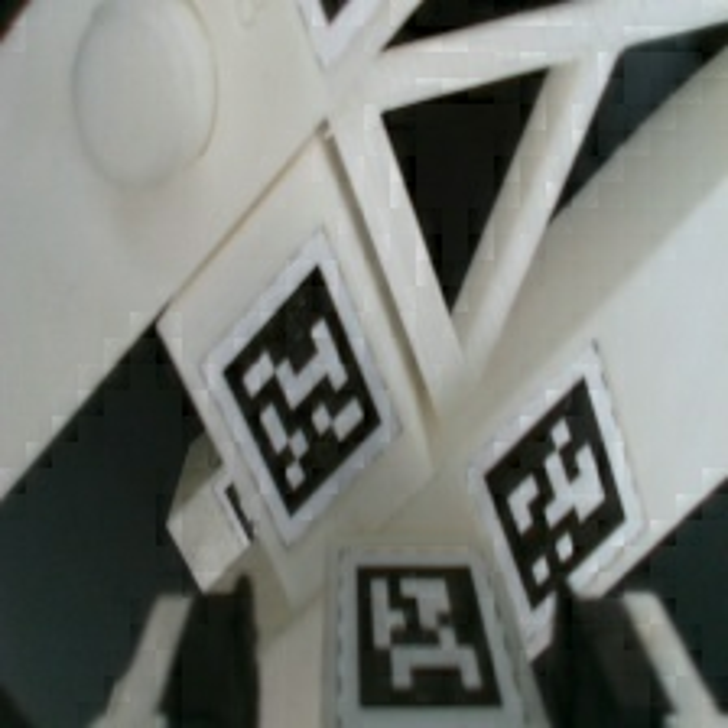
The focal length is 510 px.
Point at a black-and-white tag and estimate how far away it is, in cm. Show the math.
Pixel: (297, 381)
Edge pixels: (230, 423), (367, 356)
Size in the image = sqrt((367 - 230)^2 + (423 - 356)^2) = 153 px
Actual size: about 2.6 cm
Depth = focal length * actual size / size in the image = 510 * 2.6 / 153 = 8.7 cm
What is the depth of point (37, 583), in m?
0.206
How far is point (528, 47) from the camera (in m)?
0.084
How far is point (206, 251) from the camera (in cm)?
8.5
